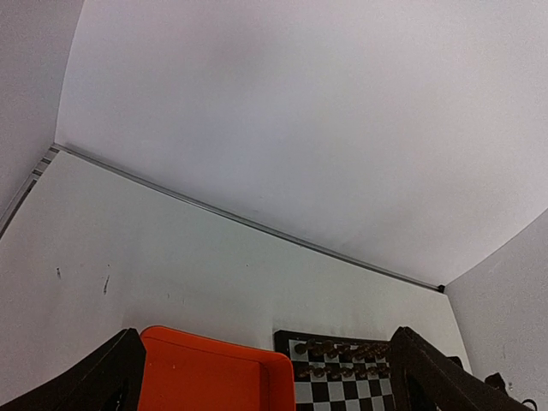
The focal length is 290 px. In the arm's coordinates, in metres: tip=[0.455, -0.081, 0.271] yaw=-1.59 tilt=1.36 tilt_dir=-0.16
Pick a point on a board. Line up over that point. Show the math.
Board: at (354, 393)
Where the gripper would land: (131, 408)
Offset right in the picture ≈ 0.320 m
Offset up in the picture ≈ 0.059 m
Picture right, in the arm's axes = (cos(yaw), sin(yaw)) = (cos(-1.59), sin(-1.59)) = (-0.019, -1.000)
Picture up, in the arm's axes = (-sin(yaw), cos(yaw)) = (1.000, -0.019)
Move = offset right · picture right + offset up · picture up = 0.320 · (-0.019, -1.000) + 0.059 · (1.000, -0.019) = (0.053, -0.321) m
New position = tip + move = (0.455, -0.081) + (0.053, -0.321) = (0.508, -0.402) m
Distance to move = √(0.053² + (-0.321)²) = 0.325 m
Lined up before the move (within 0.02 m)? 0.325 ≥ 0.02, so no
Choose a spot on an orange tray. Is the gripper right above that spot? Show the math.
Orange tray: at (197, 372)
Where the gripper would land: (131, 408)
Offset right in the picture ≈ 0.068 m
Offset up in the picture ≈ 0.062 m
Picture right, in the arm's axes = (cos(yaw), sin(yaw)) = (cos(-1.59), sin(-1.59)) = (-0.019, -1.000)
Picture up, in the arm's axes = (-sin(yaw), cos(yaw)) = (1.000, -0.019)
Move = offset right · picture right + offset up · picture up = 0.068 · (-0.019, -1.000) + 0.062 · (1.000, -0.019) = (0.061, -0.069) m
New position = tip + move = (0.455, -0.081) + (0.061, -0.069) = (0.516, -0.150) m
Distance to move = √(0.061² + (-0.069)²) = 0.092 m
Lined up (within 0.02 m)? 0.092 ≥ 0.02, so no
